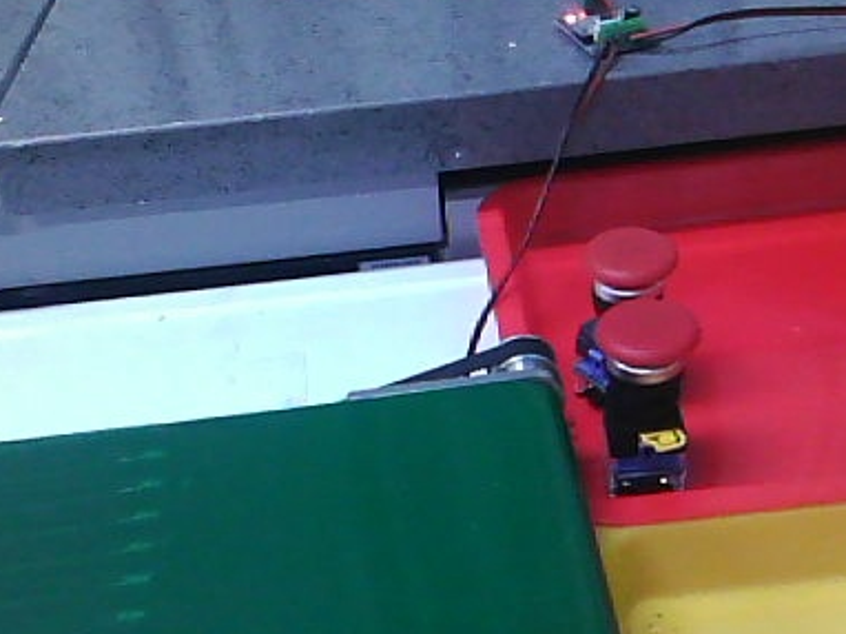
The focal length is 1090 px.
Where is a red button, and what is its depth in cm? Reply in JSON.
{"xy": [647, 333], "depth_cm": 40.0}
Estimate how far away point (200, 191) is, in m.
0.55
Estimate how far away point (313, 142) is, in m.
0.53
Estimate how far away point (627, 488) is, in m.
0.43
